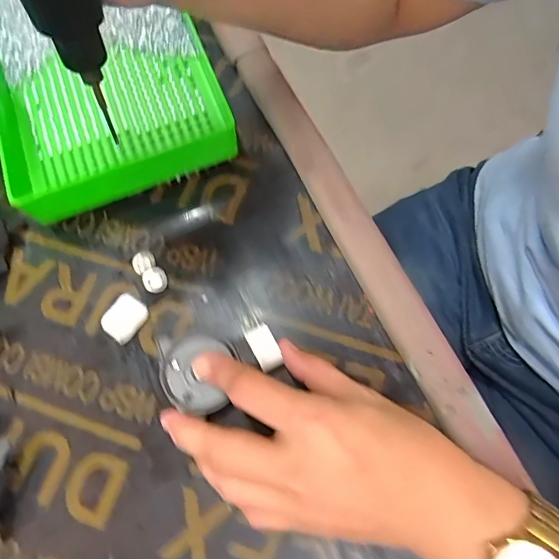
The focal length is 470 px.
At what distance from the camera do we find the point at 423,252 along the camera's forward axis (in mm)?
493

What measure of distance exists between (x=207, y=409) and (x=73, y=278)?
134mm

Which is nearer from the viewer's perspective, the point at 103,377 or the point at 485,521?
the point at 485,521

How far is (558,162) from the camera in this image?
11.49 inches

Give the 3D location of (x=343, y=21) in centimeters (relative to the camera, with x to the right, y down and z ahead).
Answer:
(4.4, -17.8, 32.4)

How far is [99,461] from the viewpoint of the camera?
27.4 centimetres

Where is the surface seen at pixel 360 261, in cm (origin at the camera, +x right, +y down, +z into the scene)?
(5.3, -1.2, 30.5)

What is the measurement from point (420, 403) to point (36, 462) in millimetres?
227

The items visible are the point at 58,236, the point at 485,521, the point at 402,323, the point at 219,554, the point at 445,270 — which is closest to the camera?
the point at 485,521

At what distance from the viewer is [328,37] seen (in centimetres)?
32.8

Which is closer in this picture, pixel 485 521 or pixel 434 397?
pixel 485 521

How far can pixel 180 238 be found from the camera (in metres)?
0.319

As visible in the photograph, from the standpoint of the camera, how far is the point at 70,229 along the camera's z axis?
32.3cm

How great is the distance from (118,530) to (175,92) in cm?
29.0

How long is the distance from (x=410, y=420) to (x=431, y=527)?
4.8cm

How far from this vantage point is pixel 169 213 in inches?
12.83

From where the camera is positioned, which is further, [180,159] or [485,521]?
[180,159]

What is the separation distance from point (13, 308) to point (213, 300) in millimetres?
132

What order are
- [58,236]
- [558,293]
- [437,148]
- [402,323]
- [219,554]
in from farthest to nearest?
[437,148] → [558,293] → [58,236] → [402,323] → [219,554]

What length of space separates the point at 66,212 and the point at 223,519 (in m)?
0.214

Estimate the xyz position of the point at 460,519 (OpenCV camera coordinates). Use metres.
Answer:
(0.080, 0.107, 0.209)

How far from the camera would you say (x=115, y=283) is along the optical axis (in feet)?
1.004

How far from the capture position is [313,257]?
0.310 m
